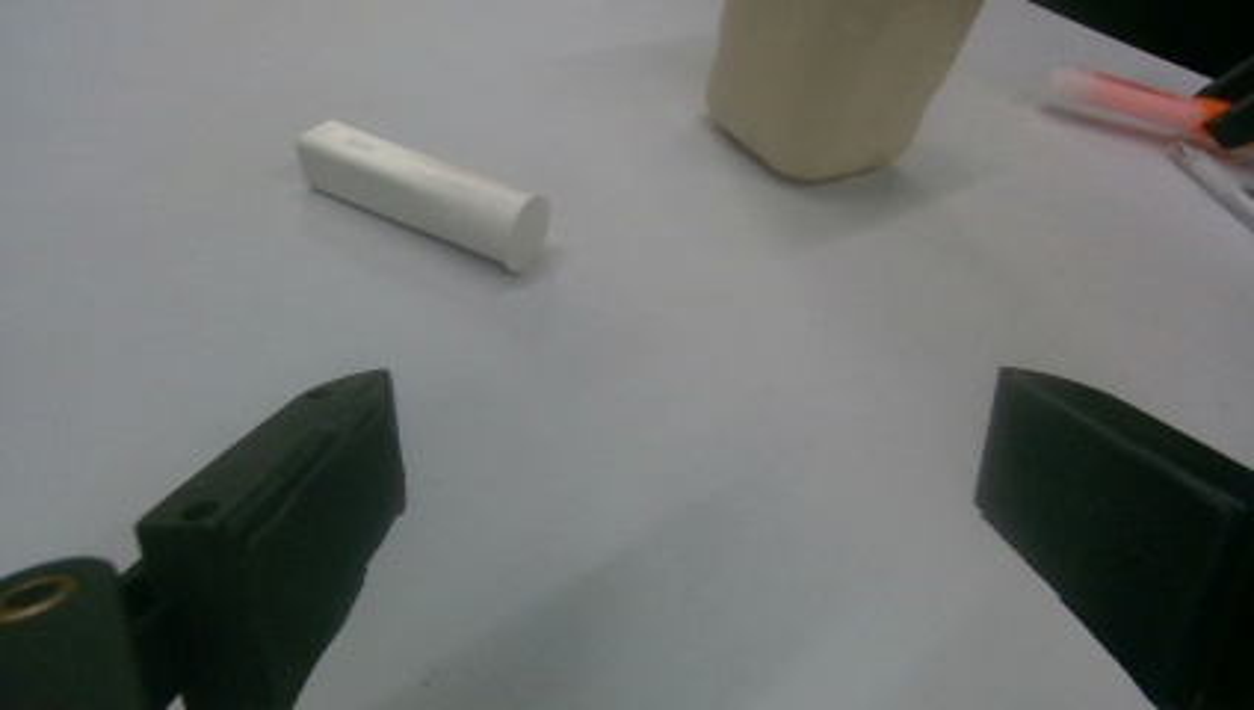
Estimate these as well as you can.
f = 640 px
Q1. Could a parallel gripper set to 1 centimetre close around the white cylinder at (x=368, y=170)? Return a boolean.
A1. False

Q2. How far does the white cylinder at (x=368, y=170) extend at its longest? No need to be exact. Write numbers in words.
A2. Nine centimetres.

